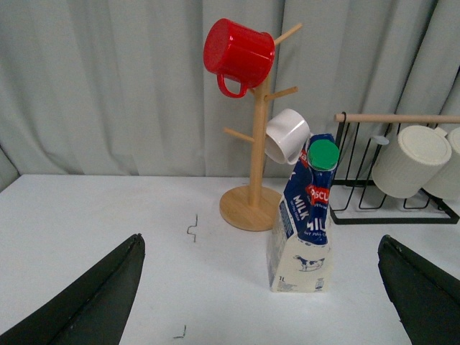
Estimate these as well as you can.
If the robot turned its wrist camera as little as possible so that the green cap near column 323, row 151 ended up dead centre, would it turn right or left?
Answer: right
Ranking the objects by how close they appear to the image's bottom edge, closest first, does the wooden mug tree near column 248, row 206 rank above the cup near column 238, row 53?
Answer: yes
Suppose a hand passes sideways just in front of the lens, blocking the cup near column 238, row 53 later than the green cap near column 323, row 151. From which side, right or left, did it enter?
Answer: right
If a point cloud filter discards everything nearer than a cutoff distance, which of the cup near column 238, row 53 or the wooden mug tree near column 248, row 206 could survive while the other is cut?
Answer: the wooden mug tree
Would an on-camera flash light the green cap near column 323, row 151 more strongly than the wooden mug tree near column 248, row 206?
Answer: yes
